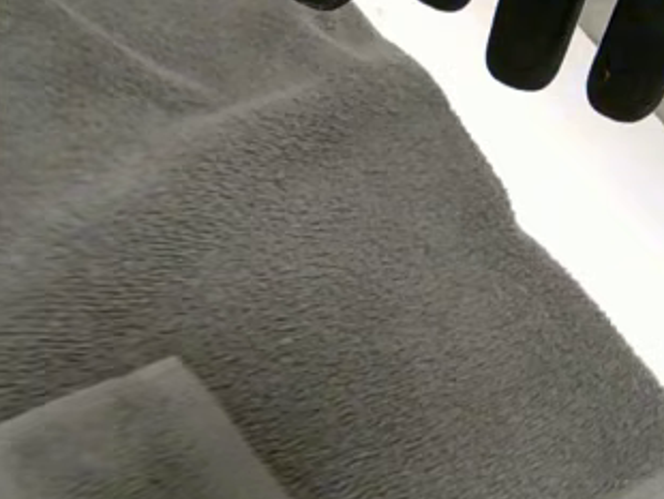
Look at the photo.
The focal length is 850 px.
Q1. Give me the range from the camera to the spot at pixel (348,414). I need it in m. Round it.
A1. About 0.30 metres

Q2. Depth to the spot at pixel (292,489), please. I need it in m. Round it.
A2. About 0.27 metres

Q3. how far apart the spot at pixel (187,418) and the spot at pixel (337,373)
I need it in m. Round it.
A3. About 0.06 metres

Q4. How far is the towel at (279,279) to the spot at pixel (581,320)? I need it in m. Round it.
A4. About 0.14 metres

Q5. Work out how far the towel at (279,279) is from the camera's viewpoint. I need it in m. Round it.
A5. About 0.32 metres

